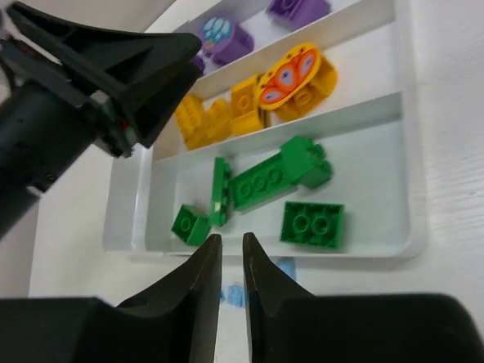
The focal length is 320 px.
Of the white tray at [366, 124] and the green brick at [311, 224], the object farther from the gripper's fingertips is the white tray.
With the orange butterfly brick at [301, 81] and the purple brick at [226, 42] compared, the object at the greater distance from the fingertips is the purple brick.
